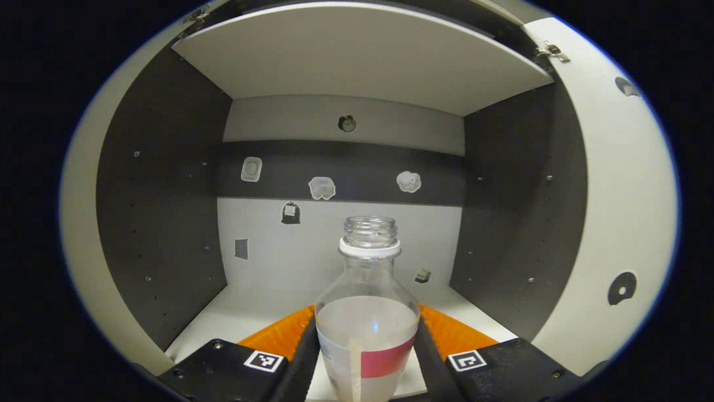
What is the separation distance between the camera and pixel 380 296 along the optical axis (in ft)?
0.317

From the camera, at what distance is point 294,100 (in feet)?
1.094

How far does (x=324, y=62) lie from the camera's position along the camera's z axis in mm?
234

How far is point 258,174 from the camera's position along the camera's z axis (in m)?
0.335

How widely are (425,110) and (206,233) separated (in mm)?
478

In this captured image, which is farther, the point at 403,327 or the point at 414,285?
the point at 414,285

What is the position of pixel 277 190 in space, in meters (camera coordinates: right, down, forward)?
(-0.138, -0.022, 0.341)

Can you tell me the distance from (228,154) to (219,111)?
96 millimetres

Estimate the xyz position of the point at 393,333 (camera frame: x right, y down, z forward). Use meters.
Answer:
(0.018, 0.077, 0.086)

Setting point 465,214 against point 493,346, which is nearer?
point 493,346

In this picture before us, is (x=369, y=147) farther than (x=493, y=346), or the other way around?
(x=369, y=147)

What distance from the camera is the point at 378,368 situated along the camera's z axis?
0.084m

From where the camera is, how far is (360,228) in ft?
0.338

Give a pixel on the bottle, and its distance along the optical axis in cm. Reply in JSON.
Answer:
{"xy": [368, 316], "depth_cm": 8.9}

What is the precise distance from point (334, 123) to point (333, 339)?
1.152 feet

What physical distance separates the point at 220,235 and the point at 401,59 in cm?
44.5

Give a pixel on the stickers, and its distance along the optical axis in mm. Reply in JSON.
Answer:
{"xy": [321, 186], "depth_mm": 348}

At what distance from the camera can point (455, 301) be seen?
12.94 inches

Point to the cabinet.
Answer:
(145,205)

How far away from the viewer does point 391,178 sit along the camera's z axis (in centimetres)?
36.1
